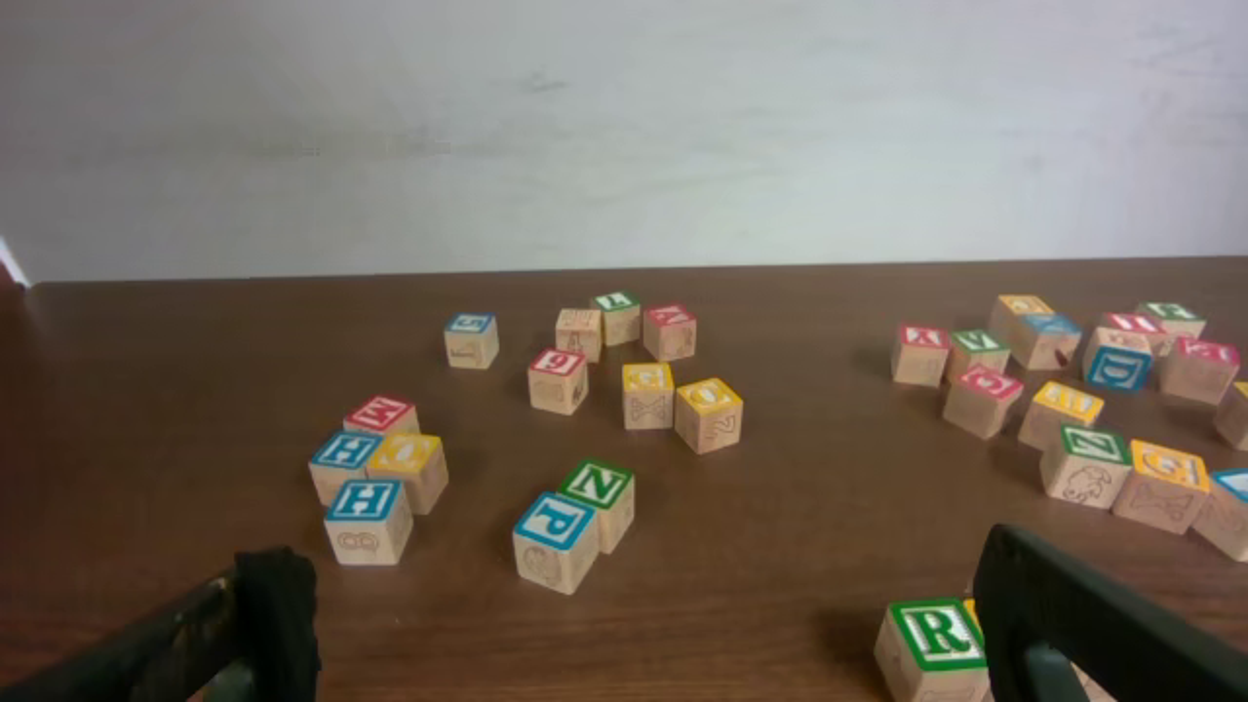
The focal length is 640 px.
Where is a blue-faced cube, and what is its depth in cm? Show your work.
Position in the image: (371, 515)
Opposite edges: (324, 522), (412, 522)
Size in the image = 412 - 324 = 88 px
Actual size: about 4.1 cm
Distance = focal length * actual size / size in the image = 640 * 4.1 / 88 = 29.8 cm
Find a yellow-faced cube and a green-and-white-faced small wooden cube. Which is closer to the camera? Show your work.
Yellow-faced cube: pixel (708, 402), depth: about 37.9 cm
Green-and-white-faced small wooden cube: pixel (599, 484), depth: about 31.6 cm
Depths: 31.6 < 37.9
Answer: green-and-white-faced small wooden cube
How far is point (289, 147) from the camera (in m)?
0.570
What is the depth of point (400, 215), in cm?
60.3
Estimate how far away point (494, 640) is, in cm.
27.5
